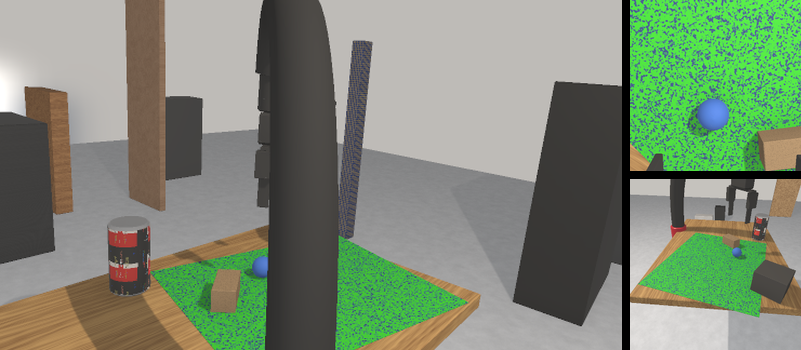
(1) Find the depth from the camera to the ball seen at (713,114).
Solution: 28.7 cm.
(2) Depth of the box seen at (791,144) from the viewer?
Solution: 29.5 cm.
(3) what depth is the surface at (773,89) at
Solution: 32.3 cm.
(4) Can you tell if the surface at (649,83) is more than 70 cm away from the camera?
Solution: No.
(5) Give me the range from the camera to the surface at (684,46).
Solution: 31.1 cm.
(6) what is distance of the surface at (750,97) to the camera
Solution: 32.4 cm.
